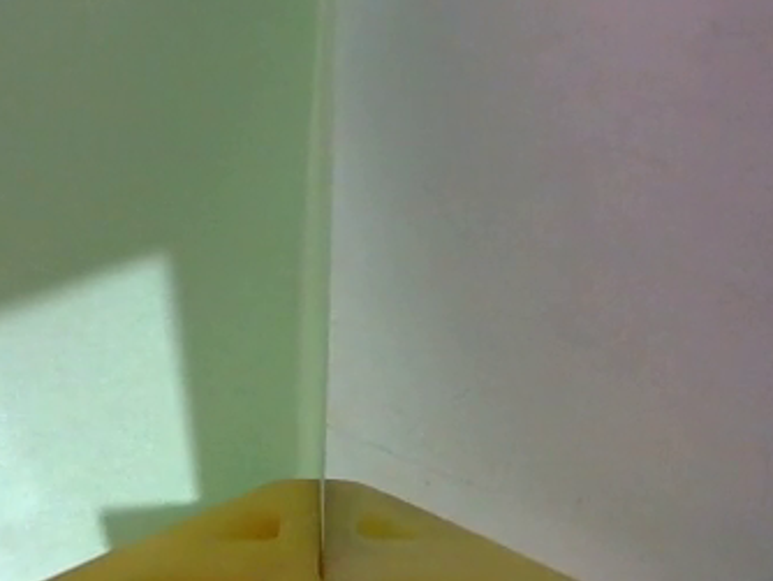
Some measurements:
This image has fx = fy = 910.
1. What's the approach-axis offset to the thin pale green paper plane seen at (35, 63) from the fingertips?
About 4.8cm.
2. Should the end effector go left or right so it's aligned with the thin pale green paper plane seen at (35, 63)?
From what I can see, left.
